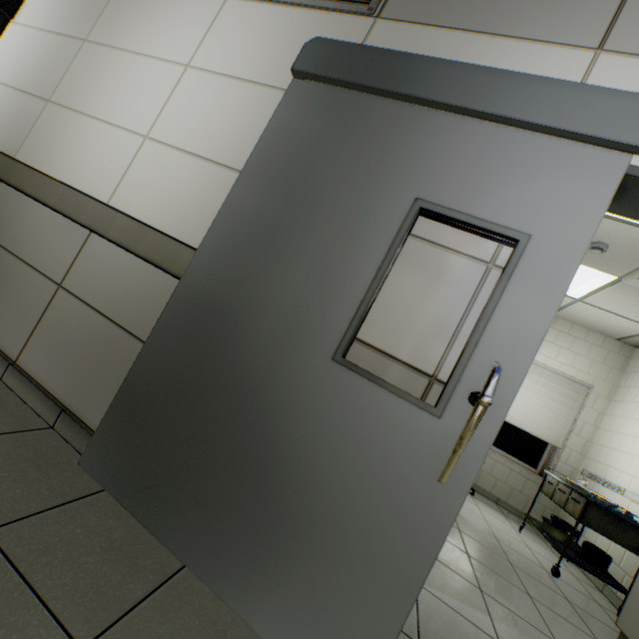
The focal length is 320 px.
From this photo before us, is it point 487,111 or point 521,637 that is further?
point 521,637

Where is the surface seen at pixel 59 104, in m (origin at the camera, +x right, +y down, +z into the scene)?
(-1.77, -1.46, 2.17)

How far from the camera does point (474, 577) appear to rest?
7.89 ft

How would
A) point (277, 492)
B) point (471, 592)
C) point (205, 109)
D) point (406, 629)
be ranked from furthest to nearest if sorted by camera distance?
point (471, 592) → point (205, 109) → point (406, 629) → point (277, 492)

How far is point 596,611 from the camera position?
9.80 feet

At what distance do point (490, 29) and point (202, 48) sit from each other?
158 cm

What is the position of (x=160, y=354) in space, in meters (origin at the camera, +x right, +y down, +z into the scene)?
(-0.74, 0.16, 1.48)

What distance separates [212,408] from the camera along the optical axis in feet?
4.45

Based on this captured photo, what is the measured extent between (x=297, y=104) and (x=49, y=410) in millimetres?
1996

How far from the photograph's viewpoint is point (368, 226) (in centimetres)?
133

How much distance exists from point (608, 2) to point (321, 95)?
4.05ft

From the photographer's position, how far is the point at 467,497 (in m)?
4.66

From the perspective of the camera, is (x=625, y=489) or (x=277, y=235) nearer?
(x=277, y=235)

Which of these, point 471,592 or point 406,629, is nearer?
point 406,629

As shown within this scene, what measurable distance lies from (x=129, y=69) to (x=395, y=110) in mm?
1820

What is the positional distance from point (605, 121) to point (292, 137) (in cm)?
122

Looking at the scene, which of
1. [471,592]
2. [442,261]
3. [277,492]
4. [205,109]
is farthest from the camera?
[471,592]

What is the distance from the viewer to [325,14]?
171 centimetres

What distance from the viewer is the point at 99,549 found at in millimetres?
1150

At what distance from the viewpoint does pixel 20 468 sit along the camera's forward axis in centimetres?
131

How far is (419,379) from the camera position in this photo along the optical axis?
124cm

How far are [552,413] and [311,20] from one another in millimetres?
6139

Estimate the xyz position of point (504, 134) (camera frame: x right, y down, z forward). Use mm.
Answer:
(729, -729, 1258)
